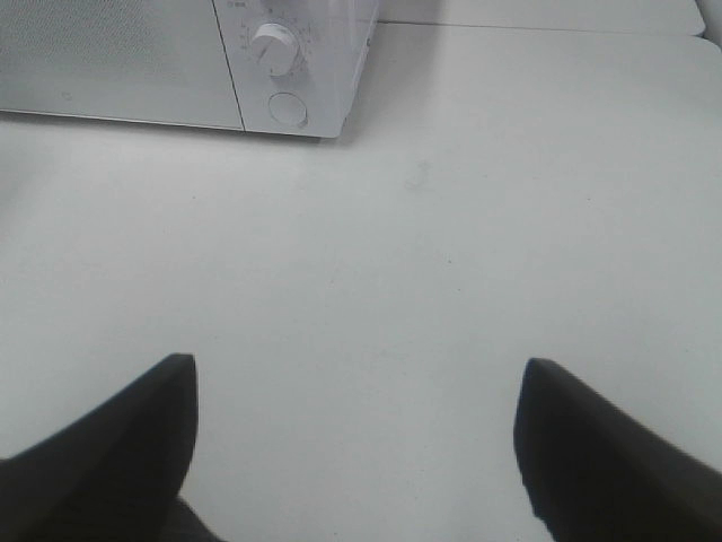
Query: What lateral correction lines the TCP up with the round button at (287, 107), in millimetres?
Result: Looks like 57 mm to the left.
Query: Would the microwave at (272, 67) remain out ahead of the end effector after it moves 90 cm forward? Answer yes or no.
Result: No.
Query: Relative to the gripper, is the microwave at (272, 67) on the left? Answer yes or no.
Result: Yes.
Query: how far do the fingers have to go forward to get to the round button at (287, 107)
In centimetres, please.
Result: I'd say 41.3 cm.
